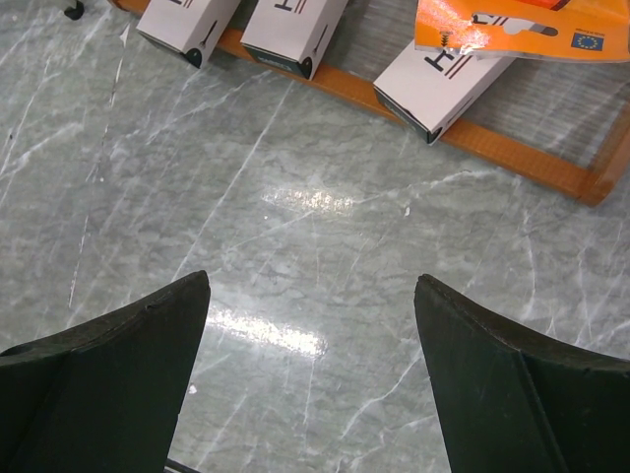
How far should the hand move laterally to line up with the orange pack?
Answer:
8.9 centimeters right
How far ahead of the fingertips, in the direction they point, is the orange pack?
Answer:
5.6 centimeters
